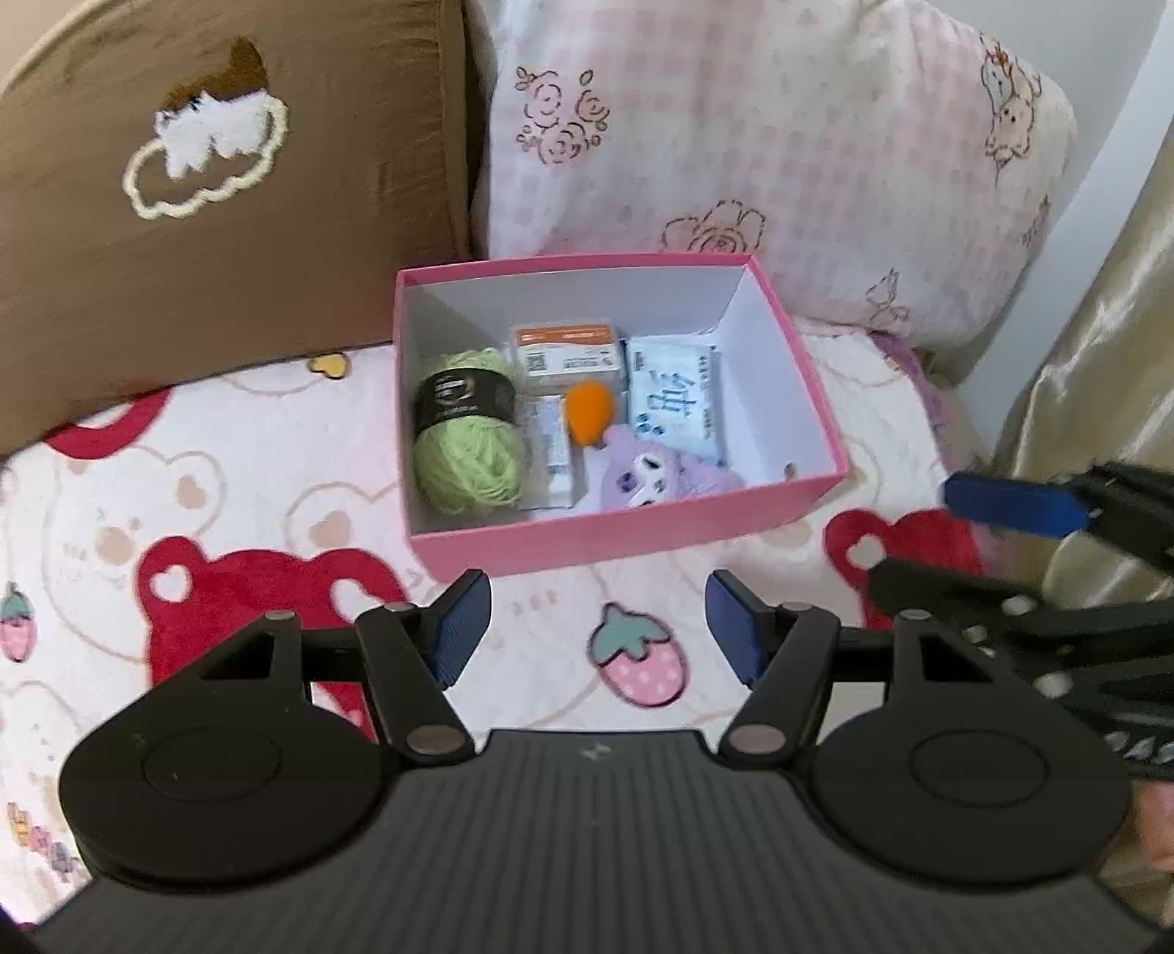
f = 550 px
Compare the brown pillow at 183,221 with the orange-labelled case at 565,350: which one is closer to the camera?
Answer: For the brown pillow at 183,221 versus the orange-labelled case at 565,350, closer to the camera is the brown pillow.
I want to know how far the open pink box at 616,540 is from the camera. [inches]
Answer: The open pink box at 616,540 appears at a camera distance of 14.6 inches.
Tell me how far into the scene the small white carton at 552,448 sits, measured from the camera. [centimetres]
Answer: The range from the camera to the small white carton at 552,448 is 42.9 centimetres.
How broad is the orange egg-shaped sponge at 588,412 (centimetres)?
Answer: Measured across, the orange egg-shaped sponge at 588,412 comes to 4.1 centimetres.
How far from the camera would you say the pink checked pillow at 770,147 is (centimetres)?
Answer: Seen from the camera, the pink checked pillow at 770,147 lies at a depth of 36.2 centimetres.
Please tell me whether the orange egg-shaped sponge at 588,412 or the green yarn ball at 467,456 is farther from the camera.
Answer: Comparing how far the orange egg-shaped sponge at 588,412 and the green yarn ball at 467,456 are from the camera, the farther is the orange egg-shaped sponge.
